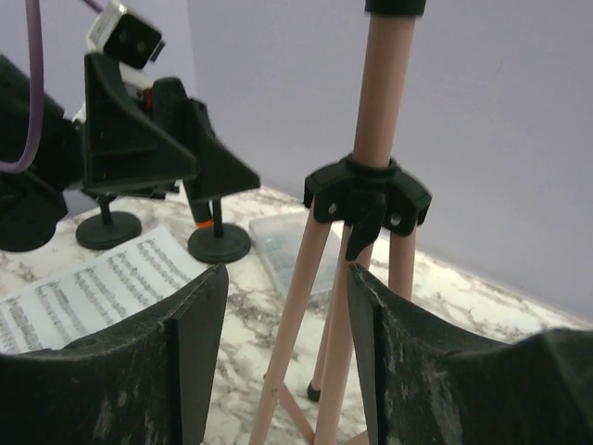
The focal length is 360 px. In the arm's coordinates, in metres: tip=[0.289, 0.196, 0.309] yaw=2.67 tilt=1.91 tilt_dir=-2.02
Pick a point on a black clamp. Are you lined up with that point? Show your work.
Black clamp: pixel (363, 197)
Where the gripper would land if it went straight down: below the picture
Offset right in the picture ≈ 0.036 m
Offset up in the picture ≈ 0.037 m
Picture right, in the arm's axes = (cos(yaw), sin(yaw)) = (cos(2.67), sin(2.67)) = (-0.891, 0.454)
Picture up, in the arm's axes = (-sin(yaw), cos(yaw)) = (-0.454, -0.891)
Move = offset right × picture right + offset up × picture up = 0.036 × (-0.891, 0.454) + 0.037 × (-0.454, -0.891) = (-0.049, -0.017) m
Target = tip + move = (0.289, 0.196) + (-0.049, -0.017) = (0.240, 0.179) m
Distance to move = √((-0.049)² + (-0.017)²) = 0.052 m
Lined up (within 0.02 m)? 0.052 ≥ 0.02, so no
